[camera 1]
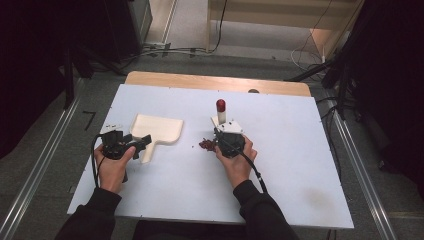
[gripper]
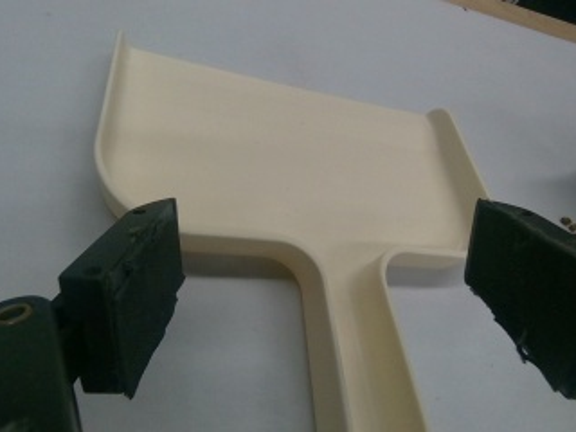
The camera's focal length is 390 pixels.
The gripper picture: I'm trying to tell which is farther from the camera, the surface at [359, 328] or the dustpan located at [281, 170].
dustpan located at [281, 170]
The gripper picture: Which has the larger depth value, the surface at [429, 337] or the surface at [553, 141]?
surface at [553, 141]
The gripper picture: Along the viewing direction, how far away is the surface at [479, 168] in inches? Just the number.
9.3
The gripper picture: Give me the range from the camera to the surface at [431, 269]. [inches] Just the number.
7.0
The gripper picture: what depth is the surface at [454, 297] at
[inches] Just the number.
6.8
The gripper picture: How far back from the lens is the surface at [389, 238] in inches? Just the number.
7.0
